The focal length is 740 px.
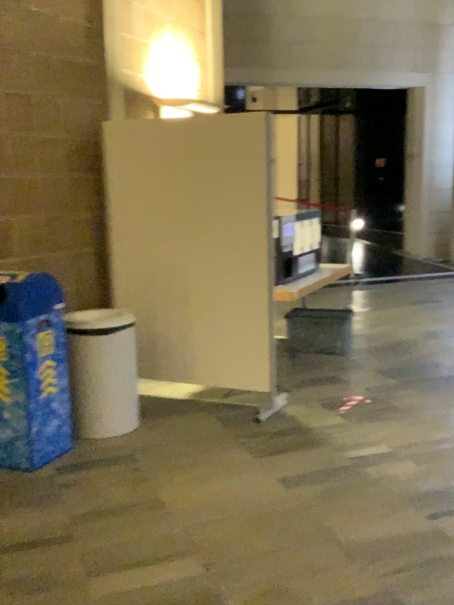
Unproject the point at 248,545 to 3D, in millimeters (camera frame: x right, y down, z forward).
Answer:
(89, 1034, 3123)

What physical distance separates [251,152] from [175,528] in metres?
2.40

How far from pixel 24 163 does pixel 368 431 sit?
269cm

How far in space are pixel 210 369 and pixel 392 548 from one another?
6.89ft

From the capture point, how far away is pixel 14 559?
3.06 metres

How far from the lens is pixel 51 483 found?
12.6 feet

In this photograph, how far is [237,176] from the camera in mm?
4690

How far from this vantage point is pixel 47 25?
4.69 metres

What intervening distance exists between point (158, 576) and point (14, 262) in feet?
7.83

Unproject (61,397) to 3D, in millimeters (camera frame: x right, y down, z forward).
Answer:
(-925, 532, 4148)

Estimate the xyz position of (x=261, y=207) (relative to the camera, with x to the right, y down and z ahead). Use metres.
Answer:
(0.22, -0.60, 4.71)

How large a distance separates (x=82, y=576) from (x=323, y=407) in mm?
2382

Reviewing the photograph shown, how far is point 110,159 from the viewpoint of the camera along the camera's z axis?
4961 millimetres

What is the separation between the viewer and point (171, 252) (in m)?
4.91

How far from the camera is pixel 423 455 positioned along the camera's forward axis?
4.03m

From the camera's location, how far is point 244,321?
4.81m

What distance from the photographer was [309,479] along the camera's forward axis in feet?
12.4
